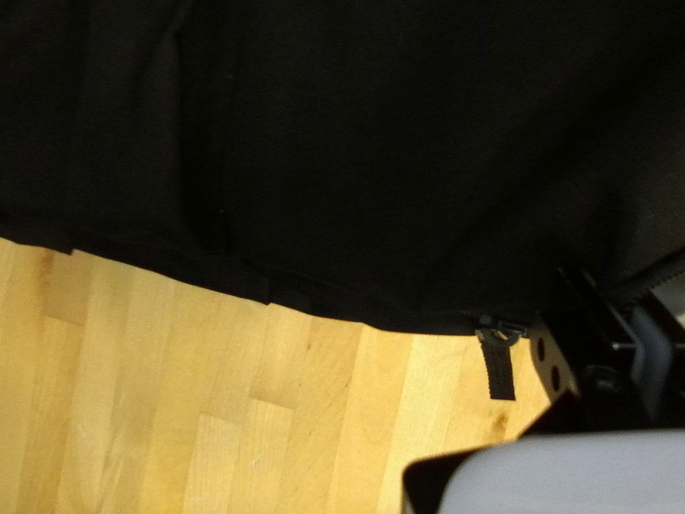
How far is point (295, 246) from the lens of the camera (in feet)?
0.659

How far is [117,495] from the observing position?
35.7 centimetres

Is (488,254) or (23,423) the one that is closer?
(488,254)

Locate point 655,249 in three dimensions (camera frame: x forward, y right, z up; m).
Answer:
(0.139, 0.077, 0.002)

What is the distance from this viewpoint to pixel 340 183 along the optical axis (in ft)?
0.630

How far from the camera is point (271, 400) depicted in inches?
12.86

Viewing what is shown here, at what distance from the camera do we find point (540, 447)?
0.078 meters

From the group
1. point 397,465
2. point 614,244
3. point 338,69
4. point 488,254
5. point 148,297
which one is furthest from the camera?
point 148,297

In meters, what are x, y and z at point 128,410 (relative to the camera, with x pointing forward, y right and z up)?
(0.352, -0.129, -0.093)

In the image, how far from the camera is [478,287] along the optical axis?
0.558 ft

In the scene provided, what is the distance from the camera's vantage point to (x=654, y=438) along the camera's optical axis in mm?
79

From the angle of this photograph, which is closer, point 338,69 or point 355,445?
point 338,69

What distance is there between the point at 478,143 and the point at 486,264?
0.037 meters

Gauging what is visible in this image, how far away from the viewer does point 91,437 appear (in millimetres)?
360

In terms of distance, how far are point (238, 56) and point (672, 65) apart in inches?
5.25

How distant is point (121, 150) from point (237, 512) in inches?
8.79

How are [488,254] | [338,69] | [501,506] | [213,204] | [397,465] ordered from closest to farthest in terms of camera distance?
[501,506] < [488,254] < [338,69] < [213,204] < [397,465]

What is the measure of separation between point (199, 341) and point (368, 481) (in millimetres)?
124

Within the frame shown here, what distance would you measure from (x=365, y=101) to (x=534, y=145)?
0.056m

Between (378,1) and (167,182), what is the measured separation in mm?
95

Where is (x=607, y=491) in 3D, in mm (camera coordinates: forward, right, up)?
(71, 34, -30)

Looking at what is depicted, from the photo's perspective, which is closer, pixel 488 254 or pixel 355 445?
pixel 488 254

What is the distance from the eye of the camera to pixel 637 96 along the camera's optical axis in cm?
14.7
